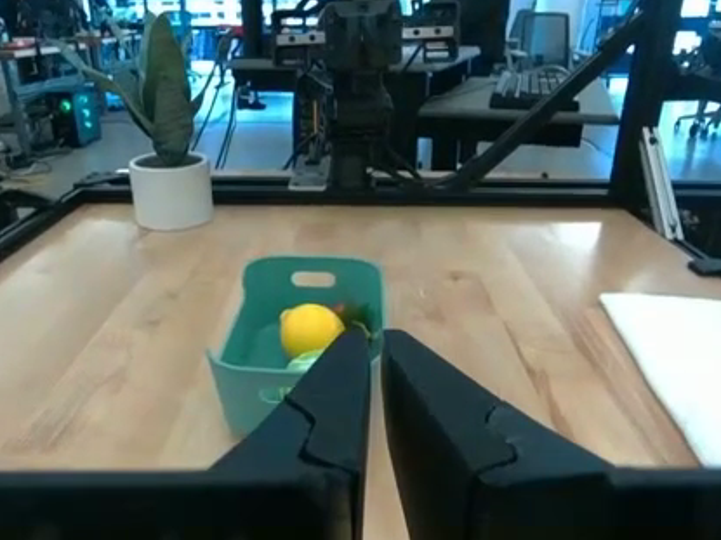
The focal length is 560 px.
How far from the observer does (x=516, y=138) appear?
72.6 centimetres

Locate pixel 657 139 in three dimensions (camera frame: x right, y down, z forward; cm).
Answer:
(36.0, -15.9, 69.9)

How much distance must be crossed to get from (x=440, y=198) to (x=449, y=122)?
1.173 feet

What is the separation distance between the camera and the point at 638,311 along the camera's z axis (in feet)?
1.559

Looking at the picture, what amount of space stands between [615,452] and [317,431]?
0.319 m

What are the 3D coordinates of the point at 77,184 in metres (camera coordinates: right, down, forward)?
(-0.384, -0.115, 0.735)

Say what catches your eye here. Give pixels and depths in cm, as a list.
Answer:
- tupperware [263, 299]: 42.8 cm

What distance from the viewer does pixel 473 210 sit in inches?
28.62

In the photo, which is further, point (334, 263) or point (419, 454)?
point (334, 263)

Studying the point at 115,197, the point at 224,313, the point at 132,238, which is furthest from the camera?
the point at 115,197

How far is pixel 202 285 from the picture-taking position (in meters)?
0.519

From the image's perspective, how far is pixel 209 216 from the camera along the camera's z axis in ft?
2.235

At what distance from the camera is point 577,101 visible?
97.1 centimetres

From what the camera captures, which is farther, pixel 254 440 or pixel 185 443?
pixel 185 443

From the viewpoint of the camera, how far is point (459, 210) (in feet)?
2.384

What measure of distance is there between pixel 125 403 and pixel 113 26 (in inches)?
176.58

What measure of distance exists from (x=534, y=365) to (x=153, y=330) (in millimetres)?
293

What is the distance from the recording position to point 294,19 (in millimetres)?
556
